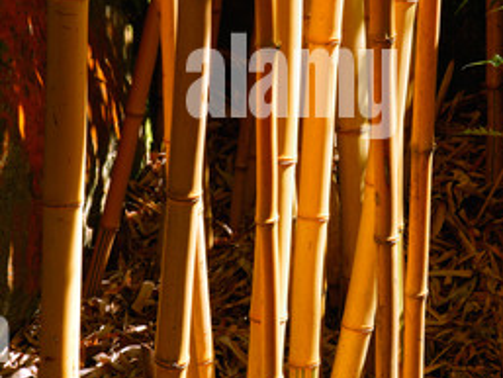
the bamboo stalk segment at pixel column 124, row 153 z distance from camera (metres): 1.97
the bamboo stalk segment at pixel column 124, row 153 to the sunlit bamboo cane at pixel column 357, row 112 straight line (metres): 0.33
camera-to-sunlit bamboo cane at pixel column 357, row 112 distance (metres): 1.82
